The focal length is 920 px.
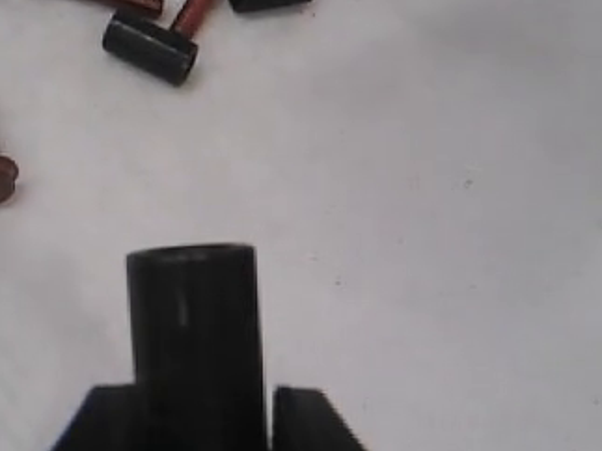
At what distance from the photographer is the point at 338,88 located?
0.403 m

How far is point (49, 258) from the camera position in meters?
0.331

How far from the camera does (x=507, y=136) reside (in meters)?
0.413

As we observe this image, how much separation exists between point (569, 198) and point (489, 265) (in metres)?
0.053

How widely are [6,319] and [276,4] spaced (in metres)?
0.186

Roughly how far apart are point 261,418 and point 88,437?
28 millimetres

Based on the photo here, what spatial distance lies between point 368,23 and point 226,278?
32.6 centimetres

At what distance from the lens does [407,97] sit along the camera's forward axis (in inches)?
16.16

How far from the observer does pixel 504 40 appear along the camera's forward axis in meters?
0.440

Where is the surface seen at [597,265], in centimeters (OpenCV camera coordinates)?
(12.0, 1.6, 39.5)

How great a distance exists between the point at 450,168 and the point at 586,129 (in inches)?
2.80

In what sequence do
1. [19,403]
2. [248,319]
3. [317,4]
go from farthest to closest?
1. [317,4]
2. [19,403]
3. [248,319]

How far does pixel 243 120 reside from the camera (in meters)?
0.382

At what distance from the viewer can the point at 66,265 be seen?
1.085ft

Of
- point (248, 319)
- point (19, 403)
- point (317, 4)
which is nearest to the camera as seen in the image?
point (248, 319)

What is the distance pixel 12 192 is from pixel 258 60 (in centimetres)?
12.6

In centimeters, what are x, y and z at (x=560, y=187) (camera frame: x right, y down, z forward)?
(10.9, -1.6, 40.8)

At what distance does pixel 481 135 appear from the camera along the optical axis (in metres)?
0.410

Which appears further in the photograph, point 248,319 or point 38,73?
point 38,73

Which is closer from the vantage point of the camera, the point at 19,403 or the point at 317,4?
the point at 19,403

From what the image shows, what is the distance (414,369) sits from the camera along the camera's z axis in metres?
0.351

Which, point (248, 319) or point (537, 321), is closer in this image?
point (248, 319)

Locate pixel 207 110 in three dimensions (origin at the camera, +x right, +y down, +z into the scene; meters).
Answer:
(-0.039, -0.048, 0.380)
